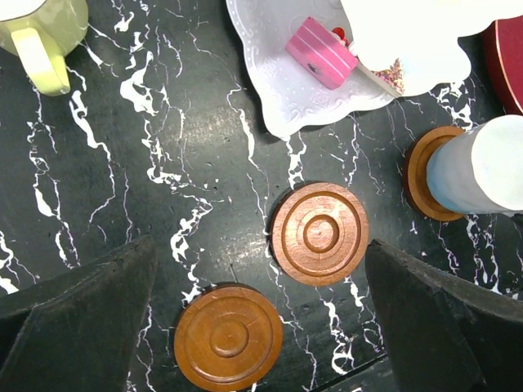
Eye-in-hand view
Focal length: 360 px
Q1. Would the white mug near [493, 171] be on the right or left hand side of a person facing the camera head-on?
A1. left

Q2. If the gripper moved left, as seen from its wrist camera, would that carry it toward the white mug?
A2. no

